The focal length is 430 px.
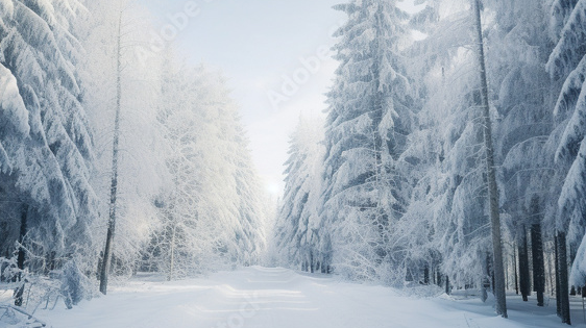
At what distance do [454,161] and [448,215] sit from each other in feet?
7.37

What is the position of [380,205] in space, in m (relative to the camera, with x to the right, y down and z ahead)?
(4.26, 2.10, 21.93)

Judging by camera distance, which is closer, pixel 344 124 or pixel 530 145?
pixel 530 145

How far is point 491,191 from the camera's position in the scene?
44.4 ft

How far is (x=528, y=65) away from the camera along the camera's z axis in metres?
14.3

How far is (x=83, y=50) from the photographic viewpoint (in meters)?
15.6

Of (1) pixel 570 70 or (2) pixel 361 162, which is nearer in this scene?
(1) pixel 570 70

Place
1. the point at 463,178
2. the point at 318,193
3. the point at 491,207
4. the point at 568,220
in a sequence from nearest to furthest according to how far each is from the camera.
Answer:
1. the point at 568,220
2. the point at 491,207
3. the point at 463,178
4. the point at 318,193

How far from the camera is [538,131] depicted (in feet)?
48.0

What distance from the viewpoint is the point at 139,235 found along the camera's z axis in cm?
1998

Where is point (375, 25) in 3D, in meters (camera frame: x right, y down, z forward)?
(4.33, -7.44, 23.31)

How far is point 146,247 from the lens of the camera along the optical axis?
2698cm

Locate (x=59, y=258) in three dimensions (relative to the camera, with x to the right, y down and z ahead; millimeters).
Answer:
(-6926, 2816, 12052)

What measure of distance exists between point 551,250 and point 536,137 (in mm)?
14753

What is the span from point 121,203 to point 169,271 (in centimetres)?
929

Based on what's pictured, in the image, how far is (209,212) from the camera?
2827 centimetres

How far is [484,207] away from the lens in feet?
52.7

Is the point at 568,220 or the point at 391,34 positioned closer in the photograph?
the point at 568,220

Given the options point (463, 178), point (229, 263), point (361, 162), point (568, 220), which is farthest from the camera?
point (229, 263)

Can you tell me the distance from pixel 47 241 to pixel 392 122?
652 inches

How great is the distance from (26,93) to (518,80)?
15.7m

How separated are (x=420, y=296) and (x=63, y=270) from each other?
534 inches

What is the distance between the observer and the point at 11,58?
12.2 m
